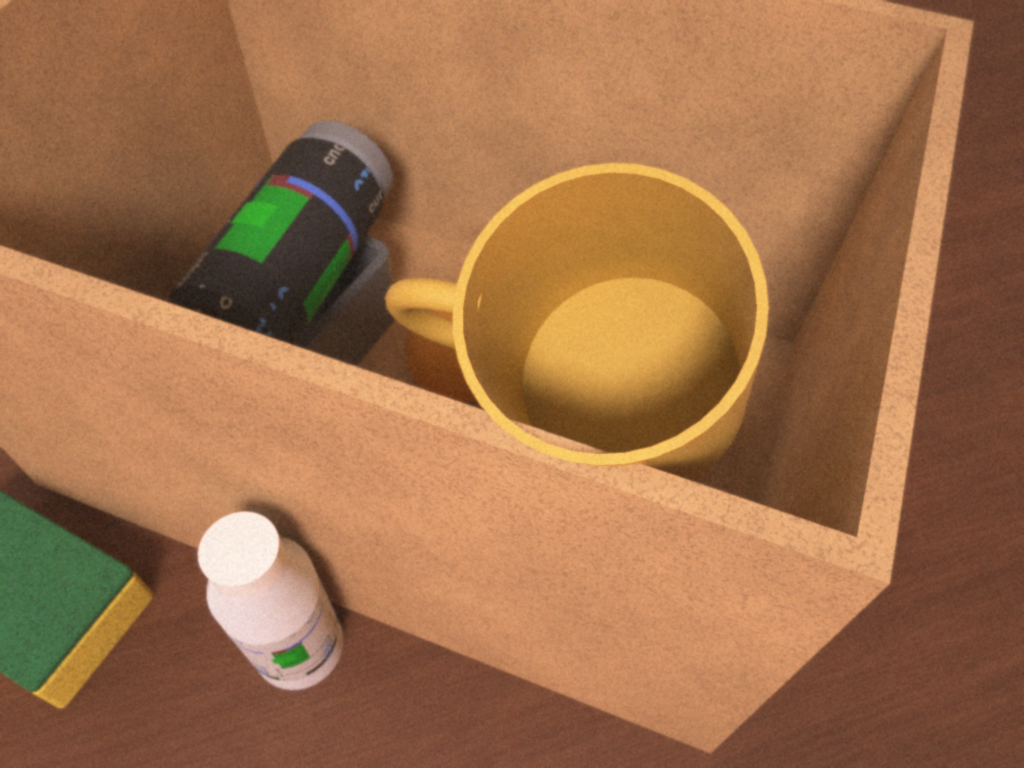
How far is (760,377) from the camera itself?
0.52 metres

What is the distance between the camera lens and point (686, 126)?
0.44 m

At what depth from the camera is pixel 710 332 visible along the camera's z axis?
0.33 m

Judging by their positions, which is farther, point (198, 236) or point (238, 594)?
point (198, 236)

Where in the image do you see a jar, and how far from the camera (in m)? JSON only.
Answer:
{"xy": [291, 234], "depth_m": 0.424}

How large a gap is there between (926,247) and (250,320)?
0.933 feet

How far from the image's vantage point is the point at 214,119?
50.7cm

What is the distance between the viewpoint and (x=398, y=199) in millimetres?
565

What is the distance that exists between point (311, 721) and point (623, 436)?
212 millimetres

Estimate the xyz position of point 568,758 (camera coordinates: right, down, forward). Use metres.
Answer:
(0.026, 0.174, 0.402)

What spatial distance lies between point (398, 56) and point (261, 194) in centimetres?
11.1

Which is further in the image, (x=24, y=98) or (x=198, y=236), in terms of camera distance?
(x=198, y=236)

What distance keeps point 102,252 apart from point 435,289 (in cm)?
26.6

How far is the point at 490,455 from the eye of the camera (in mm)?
247

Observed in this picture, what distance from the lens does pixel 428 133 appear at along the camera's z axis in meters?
0.51

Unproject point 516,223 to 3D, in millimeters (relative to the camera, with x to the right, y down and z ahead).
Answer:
(1, -49, 266)

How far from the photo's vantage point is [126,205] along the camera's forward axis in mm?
458

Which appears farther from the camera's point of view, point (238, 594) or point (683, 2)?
point (683, 2)
